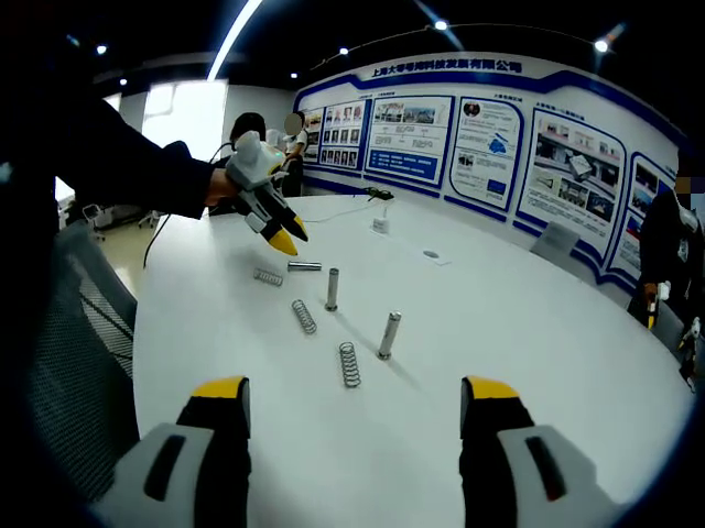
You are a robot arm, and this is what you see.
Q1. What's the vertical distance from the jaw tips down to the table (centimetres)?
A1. 7.6 centimeters

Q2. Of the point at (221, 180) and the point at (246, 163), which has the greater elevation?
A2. the point at (246, 163)

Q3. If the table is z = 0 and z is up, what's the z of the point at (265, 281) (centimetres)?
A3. 0.0 centimeters

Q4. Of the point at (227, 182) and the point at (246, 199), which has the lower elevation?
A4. the point at (246, 199)

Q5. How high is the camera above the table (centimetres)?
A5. 18.7 centimeters

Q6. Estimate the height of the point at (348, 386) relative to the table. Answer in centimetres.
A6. 0.0 centimeters

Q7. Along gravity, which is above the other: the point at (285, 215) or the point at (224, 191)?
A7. the point at (224, 191)

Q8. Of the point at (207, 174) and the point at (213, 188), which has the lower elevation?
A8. the point at (213, 188)

